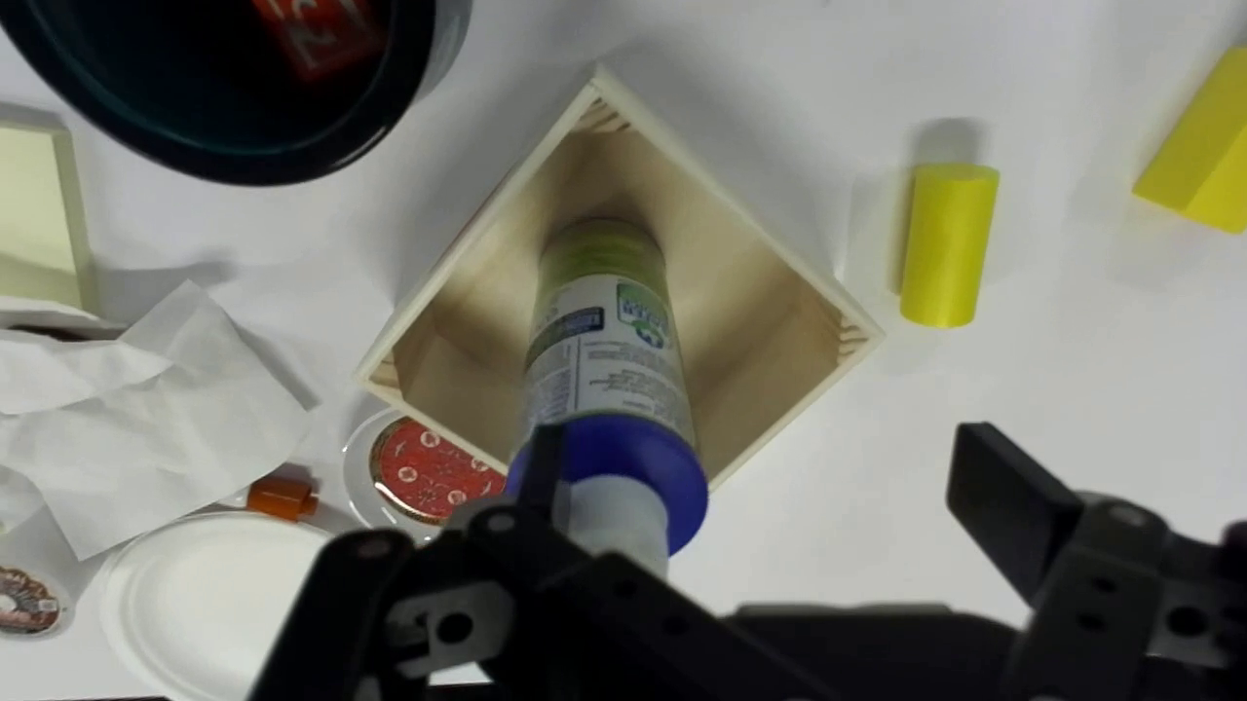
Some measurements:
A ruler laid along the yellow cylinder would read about 2.5 in.
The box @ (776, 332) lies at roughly 11.9 in from the camera.
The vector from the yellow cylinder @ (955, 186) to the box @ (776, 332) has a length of 3.4 in.
